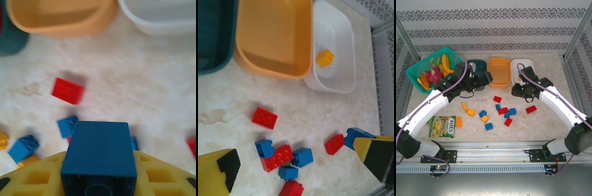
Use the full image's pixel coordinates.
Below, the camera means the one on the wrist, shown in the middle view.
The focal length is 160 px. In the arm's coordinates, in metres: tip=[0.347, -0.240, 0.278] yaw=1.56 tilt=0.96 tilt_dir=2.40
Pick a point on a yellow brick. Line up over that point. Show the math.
Yellow brick: at (325, 57)
Spot straight below the gripper: (215, 140)
Error right in the picture: about 0.229 m
Error up in the picture: about 0.215 m
Picture right, in the arm's axes = (cos(yaw), sin(yaw)) = (cos(1.56), sin(1.56)) = (0.011, 1.000)
Picture up, in the arm's axes = (-sin(yaw), cos(yaw)) = (-1.000, 0.011)
Move = error right * picture right + error up * picture up = 0.229 * (0.011, 1.000) + 0.215 * (-1.000, 0.011) = (-0.212, 0.231) m
Goal = tip + move = (0.347, -0.240) + (-0.212, 0.231) = (0.135, -0.009) m
Distance to move = sqrt((-0.212)^2 + 0.231^2) = 0.314 m
Already lined up (within 0.02 m)? 0.314 >= 0.02, so no
